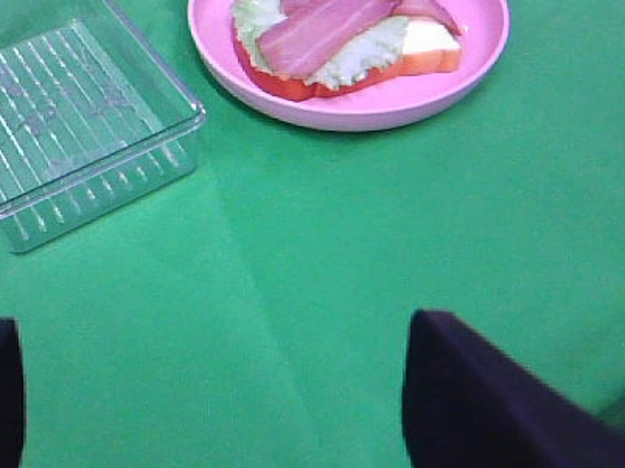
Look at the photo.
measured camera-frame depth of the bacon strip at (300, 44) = 48.6 cm.
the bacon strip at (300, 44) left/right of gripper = Right.
